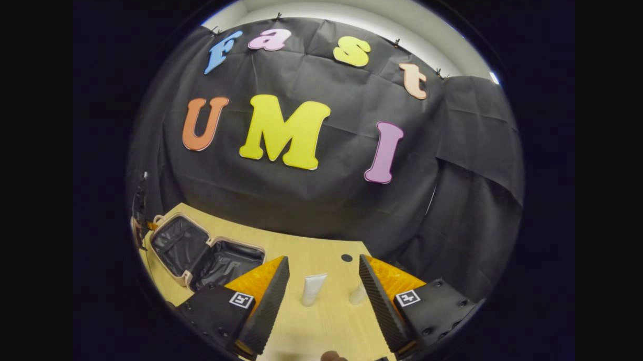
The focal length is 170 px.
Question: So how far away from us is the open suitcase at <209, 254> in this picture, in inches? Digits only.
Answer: 16.9

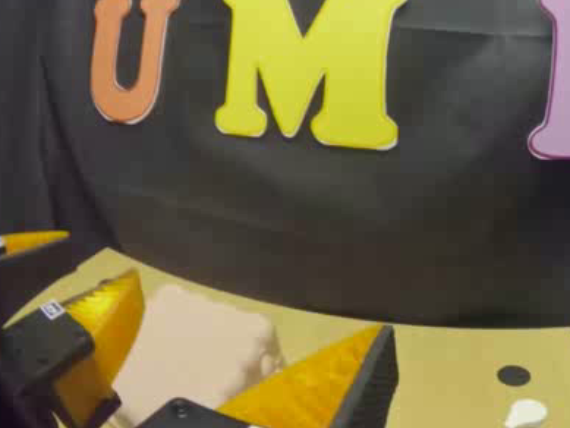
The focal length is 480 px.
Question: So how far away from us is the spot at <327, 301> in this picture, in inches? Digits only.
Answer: 35.7

